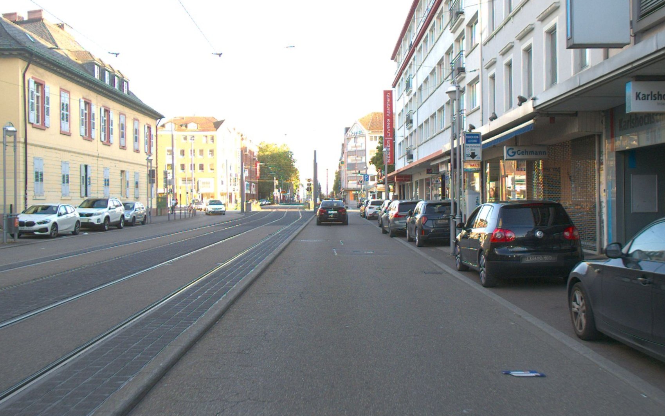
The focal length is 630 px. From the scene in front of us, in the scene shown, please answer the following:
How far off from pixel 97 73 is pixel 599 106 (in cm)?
4113

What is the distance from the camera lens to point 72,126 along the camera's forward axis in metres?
40.1

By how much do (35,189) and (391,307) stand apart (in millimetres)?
31122

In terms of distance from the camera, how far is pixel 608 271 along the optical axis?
21.2ft

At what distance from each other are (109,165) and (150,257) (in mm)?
32624

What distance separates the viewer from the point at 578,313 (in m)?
7.19

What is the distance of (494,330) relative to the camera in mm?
7535

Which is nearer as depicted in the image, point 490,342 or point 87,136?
point 490,342

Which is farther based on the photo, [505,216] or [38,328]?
[505,216]

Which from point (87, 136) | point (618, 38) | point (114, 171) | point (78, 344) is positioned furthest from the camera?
point (114, 171)

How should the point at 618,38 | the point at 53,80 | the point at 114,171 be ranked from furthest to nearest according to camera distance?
1. the point at 114,171
2. the point at 53,80
3. the point at 618,38

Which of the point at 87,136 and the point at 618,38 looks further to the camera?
the point at 87,136

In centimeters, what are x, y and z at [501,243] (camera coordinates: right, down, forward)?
(287, 58, 1067)

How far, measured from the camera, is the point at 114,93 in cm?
4619

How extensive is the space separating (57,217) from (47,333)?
23441 mm

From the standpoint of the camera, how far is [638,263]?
5833mm

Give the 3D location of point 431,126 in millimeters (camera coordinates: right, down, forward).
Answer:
(6801, -5330, 43328)

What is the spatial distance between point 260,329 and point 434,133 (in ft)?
121

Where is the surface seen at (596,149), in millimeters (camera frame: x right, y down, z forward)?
(6693, -1415, 15810)

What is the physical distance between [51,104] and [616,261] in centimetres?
3668

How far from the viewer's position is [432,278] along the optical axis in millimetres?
12592

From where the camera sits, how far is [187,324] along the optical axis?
741cm

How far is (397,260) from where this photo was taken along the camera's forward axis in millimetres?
16261
